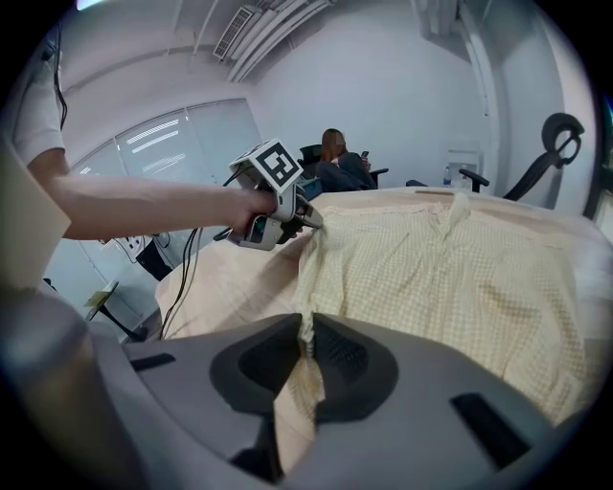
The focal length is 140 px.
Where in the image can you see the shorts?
(450, 278)

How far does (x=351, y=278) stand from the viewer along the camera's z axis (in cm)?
18.4

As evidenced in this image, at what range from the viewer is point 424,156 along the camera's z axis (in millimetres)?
1139

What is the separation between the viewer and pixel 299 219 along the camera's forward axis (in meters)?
0.250

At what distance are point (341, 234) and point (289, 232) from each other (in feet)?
0.331

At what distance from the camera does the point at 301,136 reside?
73.09 inches

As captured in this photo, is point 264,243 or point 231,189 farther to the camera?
point 264,243

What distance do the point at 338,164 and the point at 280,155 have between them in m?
0.897

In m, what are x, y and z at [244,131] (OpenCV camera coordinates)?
(-1.048, -1.883, 1.981)

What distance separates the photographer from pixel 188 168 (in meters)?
1.577

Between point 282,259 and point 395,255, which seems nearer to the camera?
point 395,255

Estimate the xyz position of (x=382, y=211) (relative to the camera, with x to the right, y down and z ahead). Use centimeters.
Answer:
(18.2, -7.5, 31.8)

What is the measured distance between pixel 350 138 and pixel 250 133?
5.630ft

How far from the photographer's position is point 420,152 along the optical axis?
1.149m

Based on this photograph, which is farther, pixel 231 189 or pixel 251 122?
pixel 251 122

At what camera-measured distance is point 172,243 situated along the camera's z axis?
1.612 m

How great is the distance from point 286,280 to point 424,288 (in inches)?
7.49

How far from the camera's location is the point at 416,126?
1.024m
